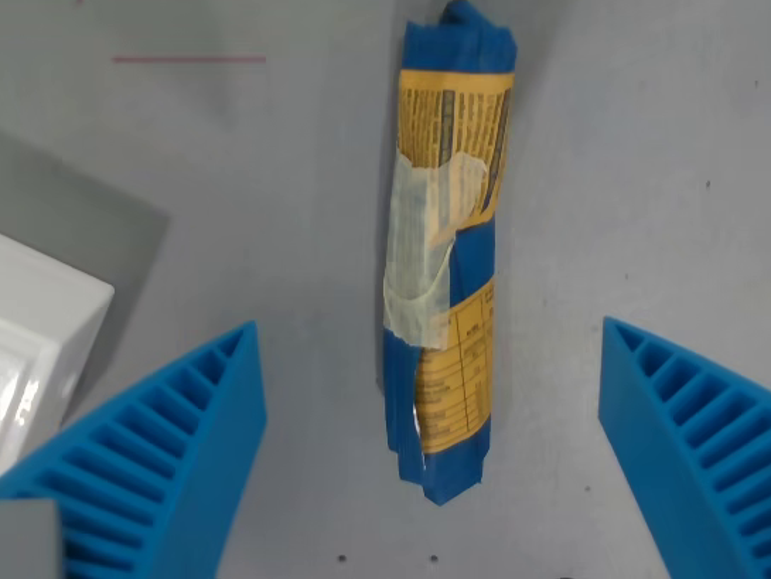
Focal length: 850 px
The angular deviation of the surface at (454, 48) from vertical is 58°.
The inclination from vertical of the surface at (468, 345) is 42°.
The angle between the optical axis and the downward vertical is 22°.
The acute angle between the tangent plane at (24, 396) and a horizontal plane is 28°.
